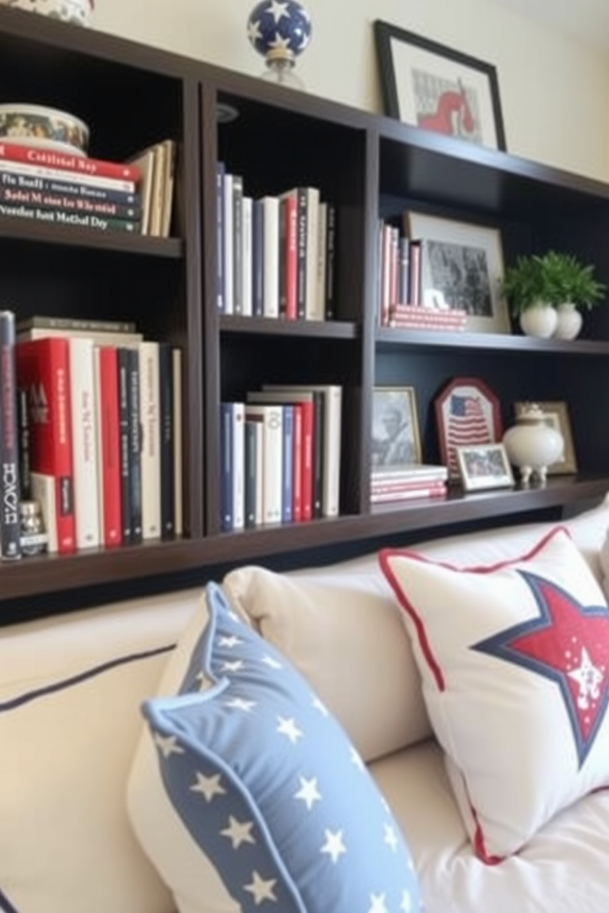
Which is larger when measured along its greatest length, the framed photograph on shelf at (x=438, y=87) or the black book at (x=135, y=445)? the framed photograph on shelf
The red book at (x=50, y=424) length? approx. 26.7 cm
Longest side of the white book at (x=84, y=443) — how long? approx. 26.3 cm
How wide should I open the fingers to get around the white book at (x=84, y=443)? approx. 3.0 cm
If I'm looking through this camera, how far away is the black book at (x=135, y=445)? approx. 122.1 cm
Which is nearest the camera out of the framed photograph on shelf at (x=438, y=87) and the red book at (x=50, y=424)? the red book
